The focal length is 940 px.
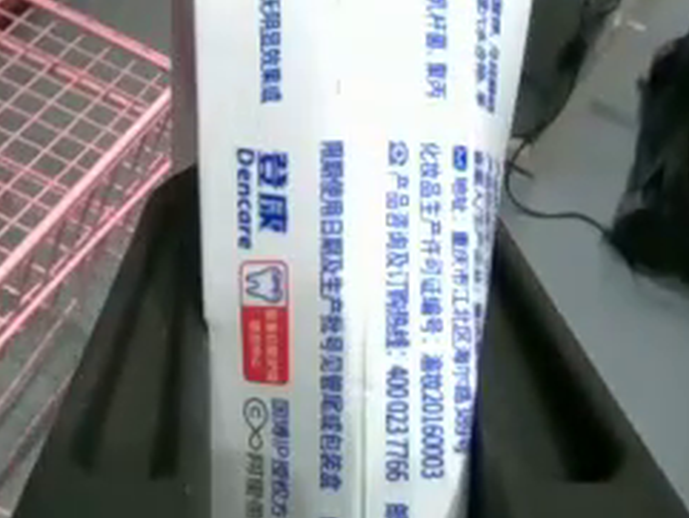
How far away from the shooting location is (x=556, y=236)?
1594 millimetres

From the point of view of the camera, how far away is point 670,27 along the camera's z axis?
6.809 feet

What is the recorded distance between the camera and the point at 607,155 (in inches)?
68.60

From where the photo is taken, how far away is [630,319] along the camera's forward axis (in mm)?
1556

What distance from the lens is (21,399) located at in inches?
45.00

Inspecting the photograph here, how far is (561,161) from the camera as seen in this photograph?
1.692m

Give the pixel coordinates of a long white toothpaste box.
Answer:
(367, 90)
